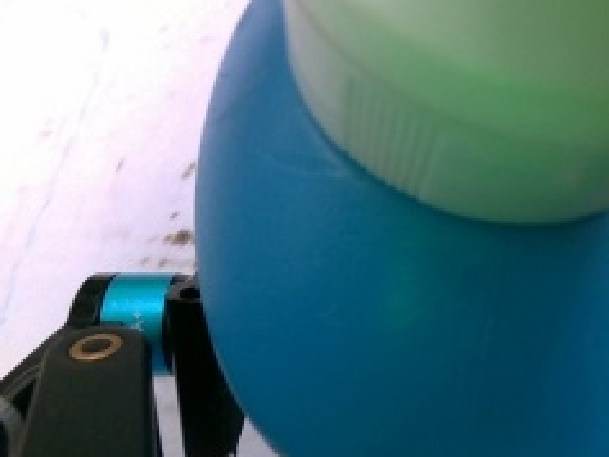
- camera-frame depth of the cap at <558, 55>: 4.3 cm.
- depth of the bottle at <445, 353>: 6.3 cm.
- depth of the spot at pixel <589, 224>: 6.1 cm.
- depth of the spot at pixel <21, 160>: 25.2 cm.
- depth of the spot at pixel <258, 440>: 19.7 cm.
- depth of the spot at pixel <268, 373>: 7.0 cm.
